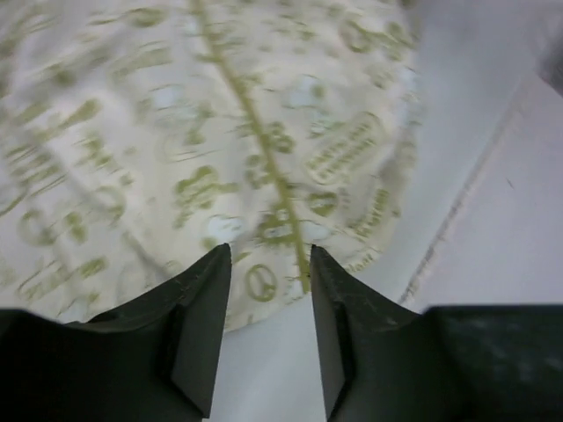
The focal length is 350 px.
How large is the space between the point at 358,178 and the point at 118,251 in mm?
211

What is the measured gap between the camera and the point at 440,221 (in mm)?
357

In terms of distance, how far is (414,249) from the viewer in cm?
35.2

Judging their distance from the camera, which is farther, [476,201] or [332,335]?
[476,201]

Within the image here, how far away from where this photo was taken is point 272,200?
0.297m

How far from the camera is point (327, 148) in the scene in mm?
304

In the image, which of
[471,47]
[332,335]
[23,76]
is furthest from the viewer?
[471,47]

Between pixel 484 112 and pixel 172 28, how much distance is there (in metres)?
0.317

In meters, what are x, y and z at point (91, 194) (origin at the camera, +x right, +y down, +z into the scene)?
(-0.152, -0.013, 0.271)

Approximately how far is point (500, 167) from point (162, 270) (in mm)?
356

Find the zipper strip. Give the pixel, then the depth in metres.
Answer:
[255, 132], 0.289 metres

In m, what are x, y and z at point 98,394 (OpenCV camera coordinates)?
(-0.029, 0.028, 0.052)

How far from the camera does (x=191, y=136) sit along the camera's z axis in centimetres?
27.6

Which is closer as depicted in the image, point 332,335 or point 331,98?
point 332,335

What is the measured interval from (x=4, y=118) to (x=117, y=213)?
0.346ft

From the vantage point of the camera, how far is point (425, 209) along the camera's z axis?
1.157 feet

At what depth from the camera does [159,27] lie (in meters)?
0.269

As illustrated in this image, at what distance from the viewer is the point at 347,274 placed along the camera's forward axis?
108mm
